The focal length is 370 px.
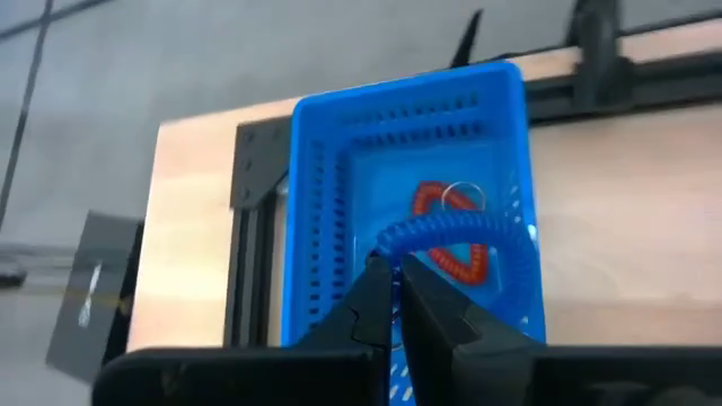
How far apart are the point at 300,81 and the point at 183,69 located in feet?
2.104

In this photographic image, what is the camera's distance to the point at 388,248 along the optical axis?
106 millimetres

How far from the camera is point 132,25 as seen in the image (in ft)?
6.018

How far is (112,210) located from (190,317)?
5.417ft

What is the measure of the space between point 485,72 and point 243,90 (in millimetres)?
1459

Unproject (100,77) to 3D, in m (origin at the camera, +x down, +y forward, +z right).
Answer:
(-0.657, 1.836, -1.333)

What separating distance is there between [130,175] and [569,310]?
71.62 inches

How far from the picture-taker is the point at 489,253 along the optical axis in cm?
19.8

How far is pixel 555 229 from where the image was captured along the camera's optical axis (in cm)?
19.3

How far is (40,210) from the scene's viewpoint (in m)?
1.785

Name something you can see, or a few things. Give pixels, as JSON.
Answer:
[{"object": "red coiled ring", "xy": [452, 262]}, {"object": "blue coiled ring", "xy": [458, 235]}]

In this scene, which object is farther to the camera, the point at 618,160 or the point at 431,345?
the point at 618,160

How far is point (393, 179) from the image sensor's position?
227 mm

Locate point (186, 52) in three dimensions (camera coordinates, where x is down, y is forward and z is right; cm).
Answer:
(-69.6, 163.7, -79.7)

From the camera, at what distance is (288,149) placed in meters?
0.237

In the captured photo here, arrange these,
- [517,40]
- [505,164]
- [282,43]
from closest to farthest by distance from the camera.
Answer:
1. [505,164]
2. [517,40]
3. [282,43]

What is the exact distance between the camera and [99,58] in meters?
1.878

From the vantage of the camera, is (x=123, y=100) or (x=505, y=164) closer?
(x=505, y=164)
